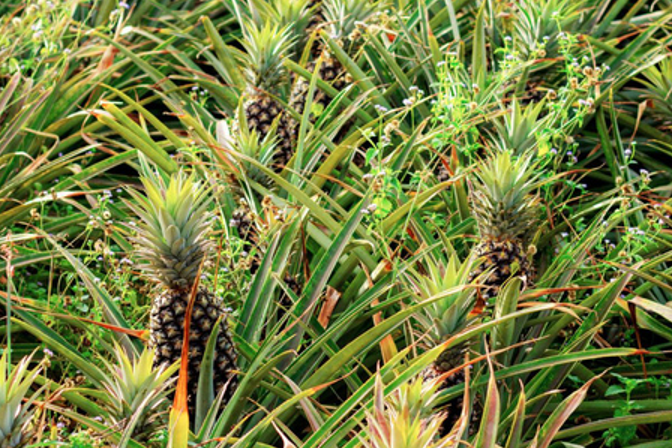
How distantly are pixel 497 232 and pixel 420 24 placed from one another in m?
1.51

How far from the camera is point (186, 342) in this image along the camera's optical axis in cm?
221

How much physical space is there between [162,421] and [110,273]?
25.4 inches

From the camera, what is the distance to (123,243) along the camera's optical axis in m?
2.94

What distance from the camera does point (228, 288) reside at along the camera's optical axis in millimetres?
2821

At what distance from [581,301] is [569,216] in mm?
554

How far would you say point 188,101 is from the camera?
384 centimetres

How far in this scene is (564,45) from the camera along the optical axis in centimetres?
332

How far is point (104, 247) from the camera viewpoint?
289 cm

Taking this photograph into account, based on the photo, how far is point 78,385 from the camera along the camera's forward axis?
268 cm

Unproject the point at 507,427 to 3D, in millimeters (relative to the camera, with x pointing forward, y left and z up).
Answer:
(2511, -400, -475)

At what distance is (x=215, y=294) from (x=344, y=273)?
0.44 m

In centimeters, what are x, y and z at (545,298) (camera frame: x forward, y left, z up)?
(276, -54, -19)

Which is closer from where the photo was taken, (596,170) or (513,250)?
(513,250)

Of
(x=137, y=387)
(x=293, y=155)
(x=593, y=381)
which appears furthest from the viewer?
(x=293, y=155)

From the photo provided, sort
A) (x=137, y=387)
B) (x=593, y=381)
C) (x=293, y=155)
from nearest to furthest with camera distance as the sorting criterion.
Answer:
(x=137, y=387) → (x=593, y=381) → (x=293, y=155)

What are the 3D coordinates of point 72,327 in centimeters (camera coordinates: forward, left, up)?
(301, 74, -29)

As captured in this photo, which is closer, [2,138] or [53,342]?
[53,342]

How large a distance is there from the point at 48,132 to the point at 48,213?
1.08 feet

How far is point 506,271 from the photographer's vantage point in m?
2.71

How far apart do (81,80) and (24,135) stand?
0.34 metres

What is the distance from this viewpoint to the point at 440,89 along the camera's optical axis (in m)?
3.32

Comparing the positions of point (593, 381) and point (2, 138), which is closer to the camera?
point (593, 381)
